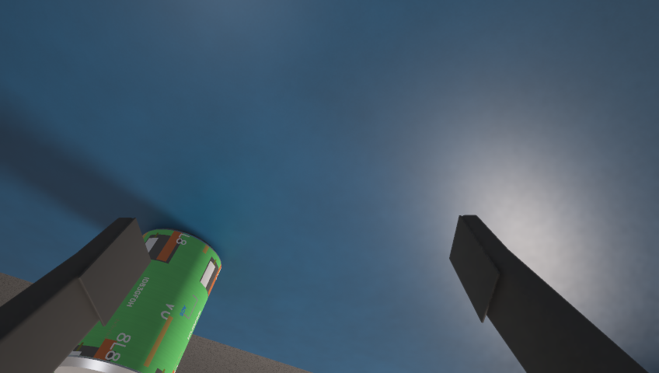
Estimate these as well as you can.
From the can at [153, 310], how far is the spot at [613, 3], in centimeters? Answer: About 30.2 centimetres apart.
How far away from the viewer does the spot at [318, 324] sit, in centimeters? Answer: Its depth is about 35.7 centimetres.
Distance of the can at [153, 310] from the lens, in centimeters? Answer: Roughly 21.9 centimetres from the viewpoint.
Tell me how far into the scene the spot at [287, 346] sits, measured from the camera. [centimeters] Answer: I'd estimate 41.0 centimetres.
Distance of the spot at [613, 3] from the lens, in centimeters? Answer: Depth: 13.0 centimetres.
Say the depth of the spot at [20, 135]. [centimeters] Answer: About 22.0 centimetres from the camera.
